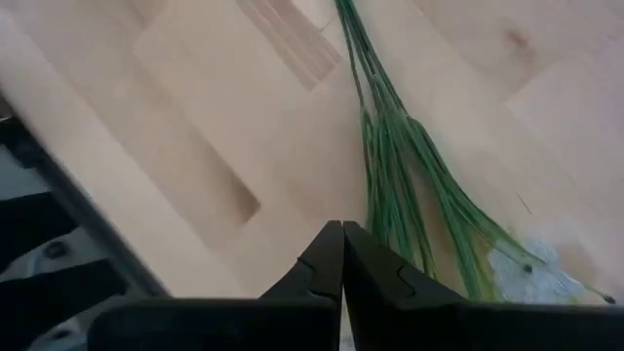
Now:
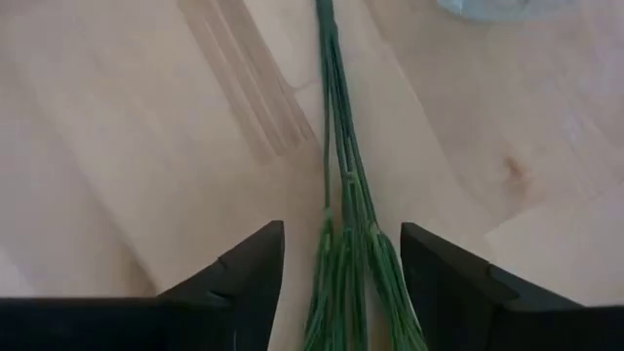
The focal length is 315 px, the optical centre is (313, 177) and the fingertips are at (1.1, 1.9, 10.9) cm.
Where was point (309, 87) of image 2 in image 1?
[331, 23]
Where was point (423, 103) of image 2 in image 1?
[422, 8]
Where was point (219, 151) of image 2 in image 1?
[278, 89]
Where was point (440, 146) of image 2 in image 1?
[444, 38]
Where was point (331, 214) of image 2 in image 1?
[367, 109]
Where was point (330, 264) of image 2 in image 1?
[374, 148]
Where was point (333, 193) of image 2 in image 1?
[365, 94]
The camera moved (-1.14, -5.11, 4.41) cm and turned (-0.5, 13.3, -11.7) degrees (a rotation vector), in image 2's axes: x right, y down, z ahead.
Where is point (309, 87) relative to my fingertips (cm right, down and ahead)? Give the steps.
In image 1: (331, 23)
Lens distortion: small
With the camera's turn undone = (331, 23) rotated by (0.5, -13.3, 11.7) degrees = (289, 19)
Parallax in y = 19 − 87 = -68 px
Pixels from centre = 19 − 177 = -158 px
Depth = (focal length × move down − pixels from centre × move ahead) / parallax = (315 × (-5.11) − (-158) × 4.41) / (-68) = (-1609.65 − (-696.78)) / (-68) = -912.87 / (-68) = 13.4 cm
Right of the camera = (x − centre x) × depth / focal length = (309 − 313) × 13.4 / 315 = -0.2 cm
Down from the camera = (y − centre y) × depth / focal length = (87 − 177) × 13.4 / 315 = -3.8 cm
From the fingertips = (right, down, depth) − fingertips = (-0.2, -3.8, 13.4) − (1.1, 1.9, 10.9) = (-1.3, -5.7, 2.5) cm
Would closing now pinch that exact spot? no
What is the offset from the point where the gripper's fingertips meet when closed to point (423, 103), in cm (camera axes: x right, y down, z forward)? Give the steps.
In image 1: (422, 8)
Lens distortion: small
With the camera's turn undone = (422, 8) rotated by (0.5, -13.3, 11.7) degrees = (375, 32)
Parallax in y = 32 − 103 = -71 px
Pixels from centre = 32 − 177 = -145 px
Depth = (focal length × move down − pixels from centre × move ahead) / parallax = (315 × (-5.11) − (-145) × 4.41) / (-71) = (-1609.65 − (-639.45)) / (-71) = -970.2 / (-71) = 13.7 cm
Right of the camera = (x − centre x) × depth / focal length = (423 − 313) × 13.7 / 315 = 4.8 cm
Down from the camera = (y − centre y) × depth / focal length = (103 − 177) × 13.7 / 315 = -3.2 cm
From the fingertips = (right, down, depth) − fingertips = (4.8, -3.2, 13.7) − (1.1, 1.9, 10.9) = (3.7, -5.1, 2.8) cm
Would closing now pinch that exact spot? no
